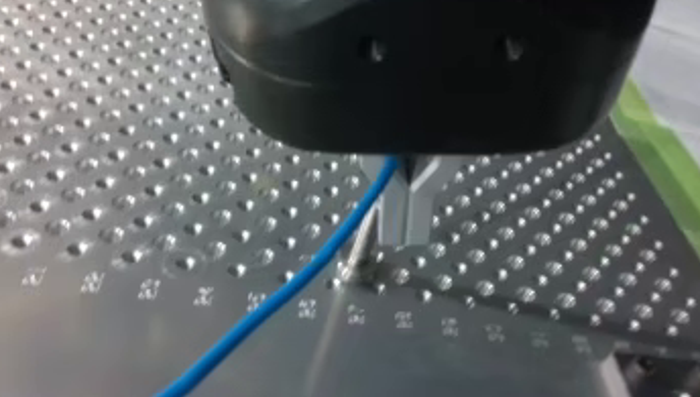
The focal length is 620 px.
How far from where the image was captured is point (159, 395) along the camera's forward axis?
0.202 meters

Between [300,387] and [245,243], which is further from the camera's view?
[245,243]

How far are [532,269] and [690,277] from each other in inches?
3.67

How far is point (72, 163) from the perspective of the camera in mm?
274

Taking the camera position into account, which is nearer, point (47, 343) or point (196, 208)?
point (47, 343)

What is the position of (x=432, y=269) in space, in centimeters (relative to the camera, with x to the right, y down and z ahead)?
(3.7, 3.2, 27.8)

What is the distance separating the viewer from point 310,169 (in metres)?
0.311

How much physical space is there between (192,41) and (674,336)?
30.6 centimetres

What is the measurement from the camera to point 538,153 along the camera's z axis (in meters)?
0.376

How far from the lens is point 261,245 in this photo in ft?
0.867

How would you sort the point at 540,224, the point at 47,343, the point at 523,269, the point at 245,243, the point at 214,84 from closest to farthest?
the point at 47,343 → the point at 245,243 → the point at 523,269 → the point at 540,224 → the point at 214,84

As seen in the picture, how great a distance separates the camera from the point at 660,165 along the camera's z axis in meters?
0.403

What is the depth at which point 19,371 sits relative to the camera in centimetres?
19.7

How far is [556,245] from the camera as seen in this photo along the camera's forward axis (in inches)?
12.31

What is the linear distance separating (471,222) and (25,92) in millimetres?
227

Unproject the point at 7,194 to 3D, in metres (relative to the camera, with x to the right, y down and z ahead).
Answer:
(-0.138, -0.002, 0.252)

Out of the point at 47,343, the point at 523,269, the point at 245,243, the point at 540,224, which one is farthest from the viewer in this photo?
the point at 540,224

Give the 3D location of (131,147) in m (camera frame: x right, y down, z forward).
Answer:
(-0.102, -0.024, 0.291)

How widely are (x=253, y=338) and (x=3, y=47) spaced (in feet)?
0.719

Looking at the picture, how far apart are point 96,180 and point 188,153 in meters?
0.046

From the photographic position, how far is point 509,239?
1.010 ft

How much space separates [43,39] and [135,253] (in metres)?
0.166

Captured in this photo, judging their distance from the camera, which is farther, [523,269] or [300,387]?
[523,269]
